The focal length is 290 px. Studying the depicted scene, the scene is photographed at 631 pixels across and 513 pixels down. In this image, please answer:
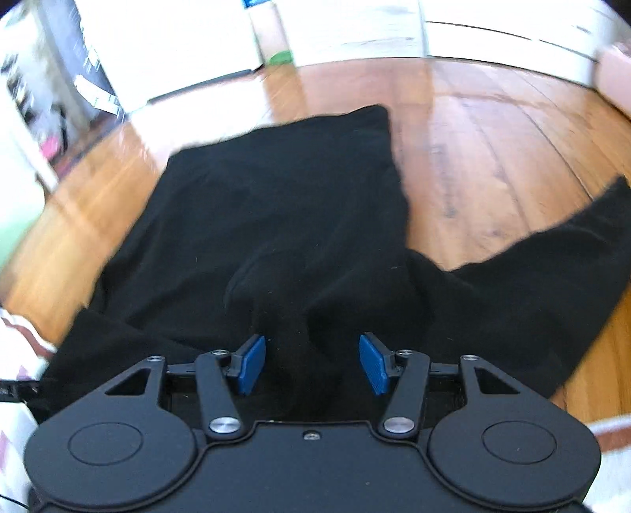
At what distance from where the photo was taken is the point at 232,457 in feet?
0.156

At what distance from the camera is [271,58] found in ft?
3.096

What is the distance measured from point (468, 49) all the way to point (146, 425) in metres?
1.166

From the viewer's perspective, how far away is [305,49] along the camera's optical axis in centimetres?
83.0

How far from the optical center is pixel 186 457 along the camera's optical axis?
4.5 cm

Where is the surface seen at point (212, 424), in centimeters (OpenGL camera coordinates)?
(-2.2, -3.3, -5.6)

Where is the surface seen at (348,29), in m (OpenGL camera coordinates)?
(0.127, 0.832, -0.735)

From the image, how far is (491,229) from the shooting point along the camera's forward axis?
0.818 ft

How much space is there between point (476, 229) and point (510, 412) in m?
0.241

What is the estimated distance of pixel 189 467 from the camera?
4.3cm

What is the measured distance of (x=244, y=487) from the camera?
0.132 feet

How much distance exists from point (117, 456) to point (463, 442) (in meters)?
0.070

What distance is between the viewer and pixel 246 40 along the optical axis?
2.903 feet

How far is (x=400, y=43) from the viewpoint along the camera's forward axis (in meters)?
0.734

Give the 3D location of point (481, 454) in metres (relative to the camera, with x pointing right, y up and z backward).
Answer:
(0.034, -0.036, -0.043)

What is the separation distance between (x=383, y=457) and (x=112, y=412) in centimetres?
6.2
